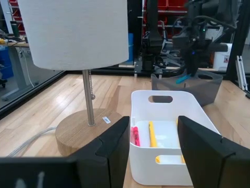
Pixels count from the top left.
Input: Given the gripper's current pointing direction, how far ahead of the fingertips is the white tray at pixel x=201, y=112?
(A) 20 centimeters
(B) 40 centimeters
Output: A
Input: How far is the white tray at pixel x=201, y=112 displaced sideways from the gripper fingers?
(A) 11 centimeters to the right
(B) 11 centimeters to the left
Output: A
